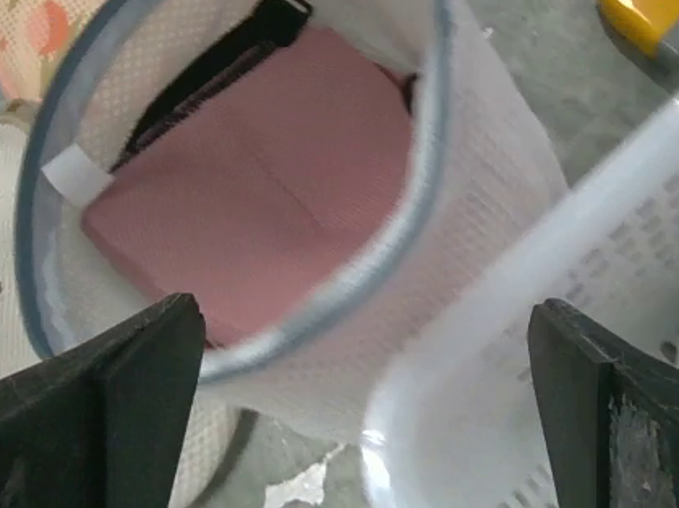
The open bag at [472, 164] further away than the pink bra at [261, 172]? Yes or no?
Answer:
No.
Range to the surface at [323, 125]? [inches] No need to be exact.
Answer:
10 in.
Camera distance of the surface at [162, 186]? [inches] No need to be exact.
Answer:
10 in.
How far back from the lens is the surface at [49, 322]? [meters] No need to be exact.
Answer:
0.21 m.
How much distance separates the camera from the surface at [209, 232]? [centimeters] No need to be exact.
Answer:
23 cm.
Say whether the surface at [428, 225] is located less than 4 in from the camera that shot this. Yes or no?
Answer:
No.
